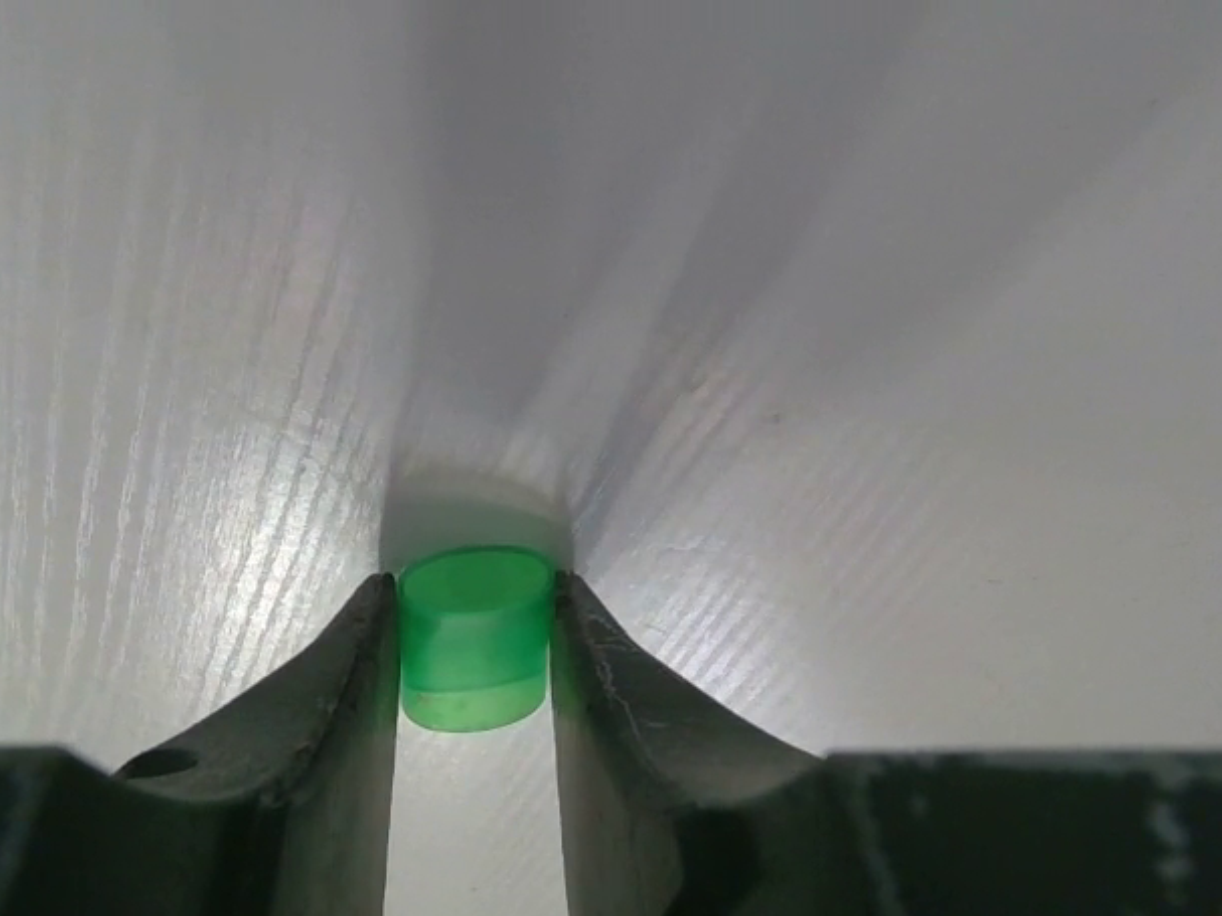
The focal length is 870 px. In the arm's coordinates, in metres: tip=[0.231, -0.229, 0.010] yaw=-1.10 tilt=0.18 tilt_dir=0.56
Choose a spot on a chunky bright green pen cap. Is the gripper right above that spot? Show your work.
Chunky bright green pen cap: at (472, 592)
Going straight down, the gripper lands at: (476, 589)
Gap right in the image ≈ 0.000 m
Gap up in the image ≈ 0.008 m
Image right, in the arm's axes = (cos(yaw), sin(yaw)) = (cos(-1.10), sin(-1.10)) = (0.454, -0.891)
Image up, in the arm's axes = (-sin(yaw), cos(yaw)) = (0.891, 0.454)
Move = gap right × image right + gap up × image up = 0.000 × (0.454, -0.891) + 0.008 × (0.891, 0.454) = (0.007, 0.004) m
New position = tip + move = (0.231, -0.229) + (0.007, 0.004) = (0.238, -0.225) m
Distance to move = √(0.007² + 0.004²) = 0.008 m
Lined up (within 0.02 m)? 0.008 < 0.02, so yes
